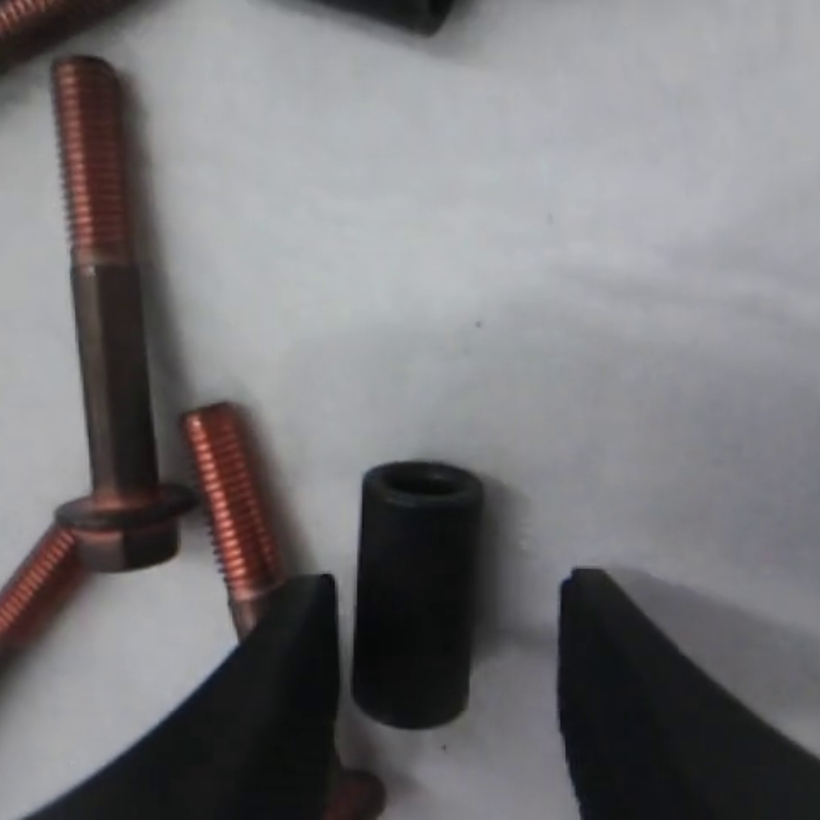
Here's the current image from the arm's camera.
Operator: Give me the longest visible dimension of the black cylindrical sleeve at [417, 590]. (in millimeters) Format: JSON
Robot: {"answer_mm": 36}
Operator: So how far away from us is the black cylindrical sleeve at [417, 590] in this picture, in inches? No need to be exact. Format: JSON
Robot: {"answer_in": 4}
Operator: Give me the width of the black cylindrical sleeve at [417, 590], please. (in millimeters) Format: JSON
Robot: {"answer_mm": 16}
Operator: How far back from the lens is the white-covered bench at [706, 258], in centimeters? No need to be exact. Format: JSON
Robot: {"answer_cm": 11}
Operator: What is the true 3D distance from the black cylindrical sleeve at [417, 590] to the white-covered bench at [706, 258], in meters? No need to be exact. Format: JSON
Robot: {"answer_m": 0.06}
